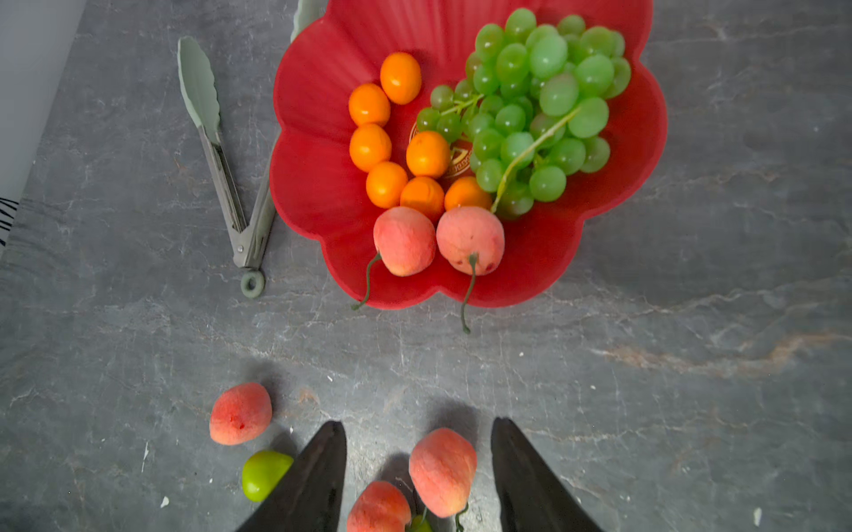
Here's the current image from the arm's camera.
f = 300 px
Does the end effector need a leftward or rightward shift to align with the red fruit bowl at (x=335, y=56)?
To center on the red fruit bowl, the arm must translate left.
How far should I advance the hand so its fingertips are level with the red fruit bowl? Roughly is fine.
Only counting the approach direction, the red fruit bowl is forward of the fingertip plane by 22 centimeters.
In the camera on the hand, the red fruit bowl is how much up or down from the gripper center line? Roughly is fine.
The up/down offset of the red fruit bowl from the tool axis, in the gripper frame, is 12 centimeters up.
